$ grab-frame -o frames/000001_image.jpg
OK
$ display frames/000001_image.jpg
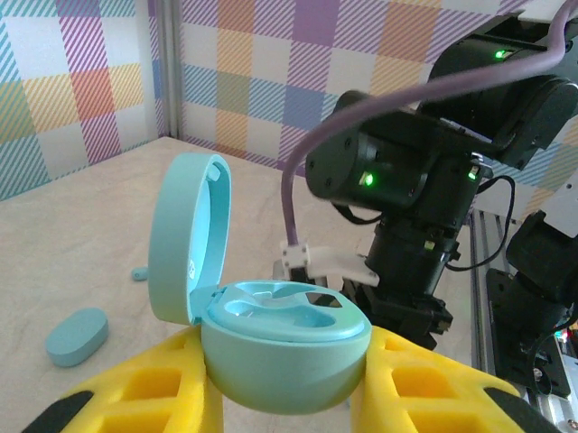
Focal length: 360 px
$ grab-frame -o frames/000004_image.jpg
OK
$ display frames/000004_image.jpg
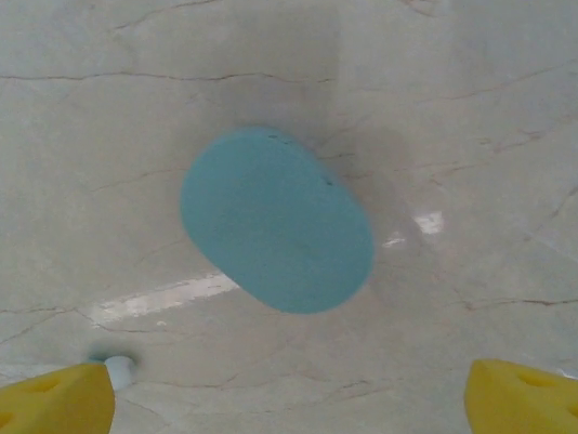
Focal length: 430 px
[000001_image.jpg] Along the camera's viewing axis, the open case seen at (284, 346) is 2.7 in out.
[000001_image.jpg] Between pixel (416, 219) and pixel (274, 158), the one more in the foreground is pixel (416, 219).
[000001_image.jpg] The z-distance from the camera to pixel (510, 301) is 17.0 in.
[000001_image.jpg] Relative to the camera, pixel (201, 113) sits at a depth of 34.6 in.
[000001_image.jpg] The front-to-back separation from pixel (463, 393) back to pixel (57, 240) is 16.9 in.
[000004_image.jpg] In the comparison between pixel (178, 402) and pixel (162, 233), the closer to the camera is pixel (162, 233).
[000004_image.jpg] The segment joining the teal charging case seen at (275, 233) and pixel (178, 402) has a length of 3.8 in.
